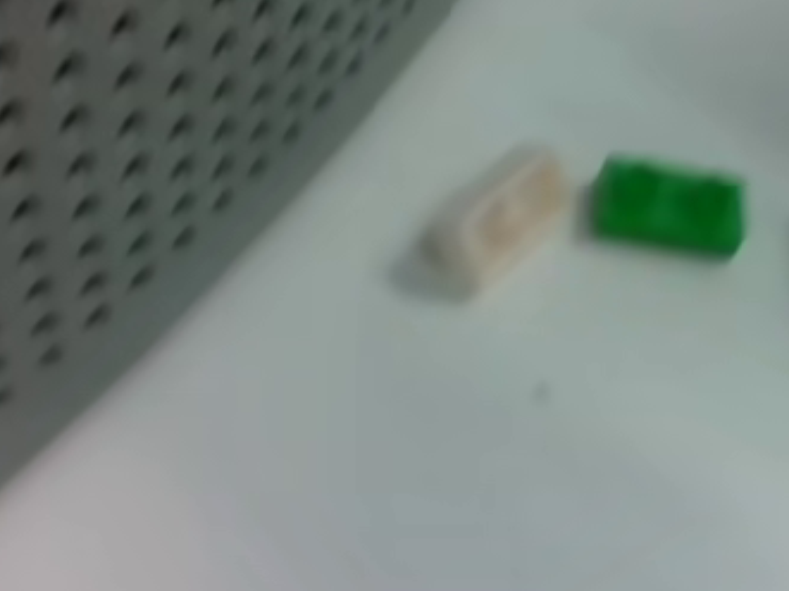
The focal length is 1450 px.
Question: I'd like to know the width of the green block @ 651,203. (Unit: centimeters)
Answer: 1.8 centimeters

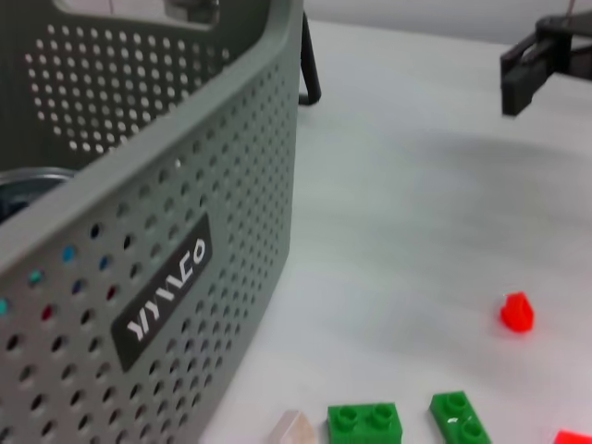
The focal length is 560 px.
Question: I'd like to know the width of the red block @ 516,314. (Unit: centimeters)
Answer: 1.8 centimeters

